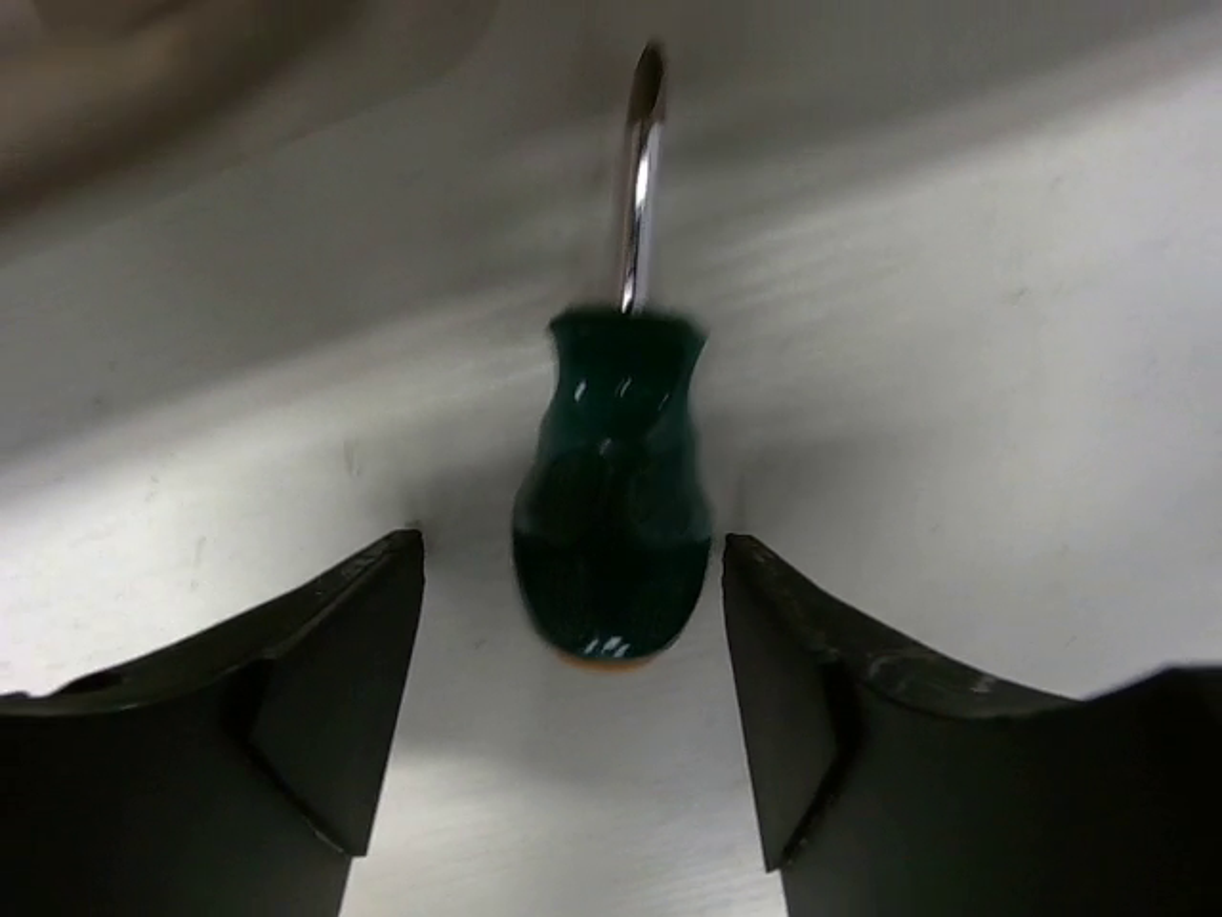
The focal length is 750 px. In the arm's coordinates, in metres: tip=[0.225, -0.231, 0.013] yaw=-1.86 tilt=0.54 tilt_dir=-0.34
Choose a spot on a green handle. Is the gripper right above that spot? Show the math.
Green handle: at (613, 526)
Spot straight below the gripper: (569, 550)
Gap right in the image ≈ 0.007 m
Gap up in the image ≈ 0.018 m
Image right, in the arm's axes = (cos(yaw), sin(yaw)) = (cos(-1.86), sin(-1.86)) = (-0.285, -0.958)
Image up, in the arm's axes = (-sin(yaw), cos(yaw)) = (0.958, -0.285)
Move = gap right × image right + gap up × image up = 0.007 × (-0.285, -0.958) + 0.018 × (0.958, -0.285) = (0.015, -0.012) m
Goal = tip + move = (0.225, -0.231) + (0.015, -0.012) = (0.240, -0.243) m
Distance to move = √(0.015² + (-0.012)²) = 0.019 m
Lined up (within 0.02 m)? 0.019 < 0.02, so yes
